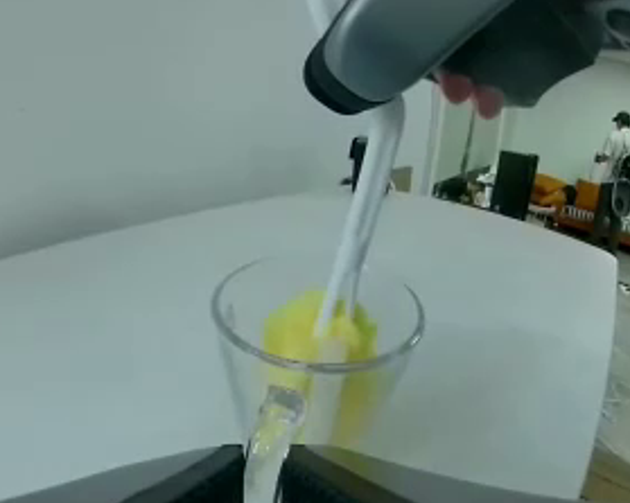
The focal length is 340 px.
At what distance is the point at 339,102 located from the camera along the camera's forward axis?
9.4 cm

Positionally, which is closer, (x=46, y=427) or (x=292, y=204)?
(x=46, y=427)

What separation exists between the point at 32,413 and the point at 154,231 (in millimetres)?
356

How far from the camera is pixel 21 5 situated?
318mm

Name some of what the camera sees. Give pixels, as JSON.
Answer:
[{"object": "clear cup", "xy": [319, 373]}]

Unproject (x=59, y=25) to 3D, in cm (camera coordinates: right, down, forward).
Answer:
(-35.5, -34.4, 36.9)

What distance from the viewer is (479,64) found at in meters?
0.11

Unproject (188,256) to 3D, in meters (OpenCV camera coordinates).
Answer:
(-0.159, 0.004, 0.410)

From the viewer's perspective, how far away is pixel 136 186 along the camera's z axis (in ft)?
1.75

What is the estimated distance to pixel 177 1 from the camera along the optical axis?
1.633 feet

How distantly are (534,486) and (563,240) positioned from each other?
53.2 centimetres

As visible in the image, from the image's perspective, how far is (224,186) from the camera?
26.79 inches

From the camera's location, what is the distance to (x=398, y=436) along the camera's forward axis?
0.19m

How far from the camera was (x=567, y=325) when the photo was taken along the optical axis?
0.32 m

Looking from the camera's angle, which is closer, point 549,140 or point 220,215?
point 220,215

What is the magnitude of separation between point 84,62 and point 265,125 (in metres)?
0.39

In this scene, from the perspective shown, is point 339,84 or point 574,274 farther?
point 574,274

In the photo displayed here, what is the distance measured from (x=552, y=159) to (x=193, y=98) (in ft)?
13.22
